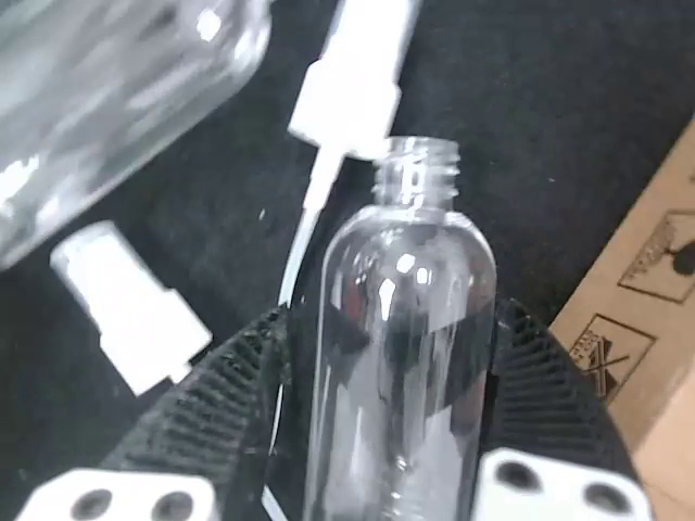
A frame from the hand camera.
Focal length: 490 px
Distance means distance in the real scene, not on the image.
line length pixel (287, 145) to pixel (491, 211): 6.1 centimetres
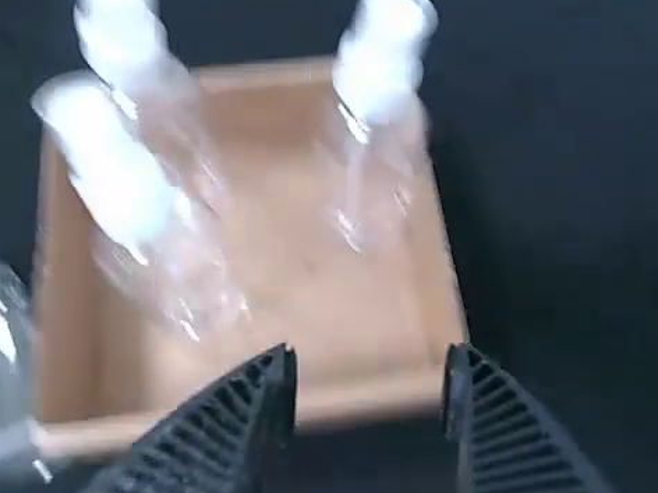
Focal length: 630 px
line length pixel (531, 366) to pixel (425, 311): 5.4 centimetres
